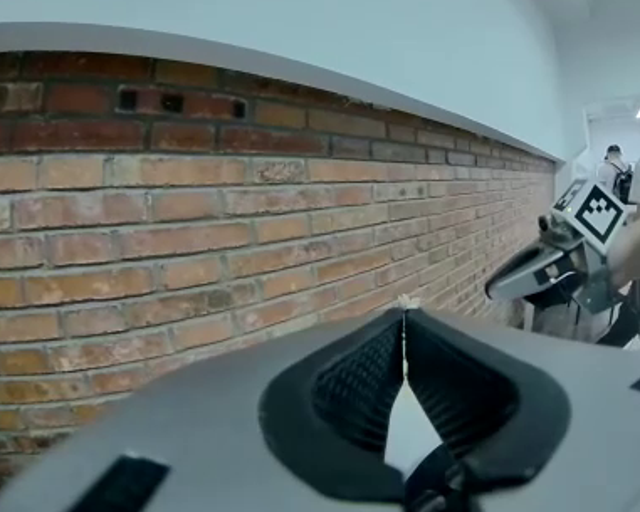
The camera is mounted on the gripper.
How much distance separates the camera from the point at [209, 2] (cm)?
24.2 cm
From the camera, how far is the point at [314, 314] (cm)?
62.3 cm
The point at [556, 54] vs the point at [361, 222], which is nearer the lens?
the point at [361, 222]
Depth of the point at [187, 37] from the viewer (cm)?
25.4 cm
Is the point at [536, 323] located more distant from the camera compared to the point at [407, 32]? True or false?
true
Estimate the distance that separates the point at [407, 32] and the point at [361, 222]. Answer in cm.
48.7 cm
